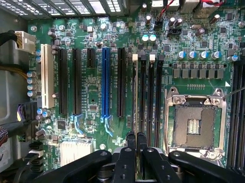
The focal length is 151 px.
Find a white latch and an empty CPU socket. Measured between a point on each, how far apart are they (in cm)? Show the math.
White latch: at (134, 57), depth ≈ 18.0 cm
Empty CPU socket: at (193, 123), depth ≈ 19.4 cm
Difference in the image plane ≈ 11.3 cm
Depth difference = 19.4 − 18.0 = 1.4 cm
Straight-line distance = √(difference in the image plane² + depth difference²) = √(11.3² + 1.4²) = 11.4 cm
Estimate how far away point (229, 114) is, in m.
0.19
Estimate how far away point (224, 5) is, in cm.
18.0
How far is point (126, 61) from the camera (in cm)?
19.8
